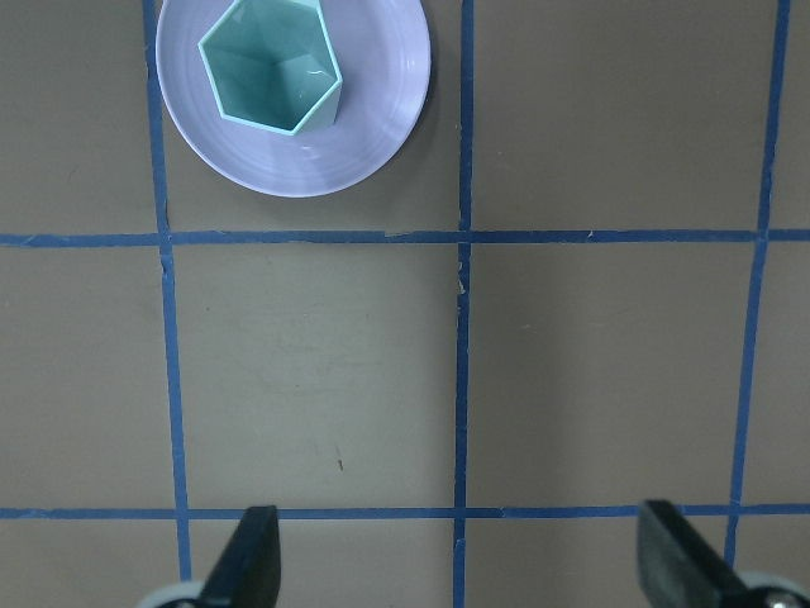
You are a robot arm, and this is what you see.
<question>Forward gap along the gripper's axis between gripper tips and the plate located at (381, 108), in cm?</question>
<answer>31.7</answer>
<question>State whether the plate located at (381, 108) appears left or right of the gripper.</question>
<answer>left</answer>
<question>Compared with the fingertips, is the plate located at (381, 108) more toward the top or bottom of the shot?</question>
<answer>top</answer>
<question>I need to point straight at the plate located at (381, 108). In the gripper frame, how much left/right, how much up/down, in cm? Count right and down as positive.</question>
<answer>-3.6, -17.6</answer>
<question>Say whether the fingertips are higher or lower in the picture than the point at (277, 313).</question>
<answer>lower</answer>
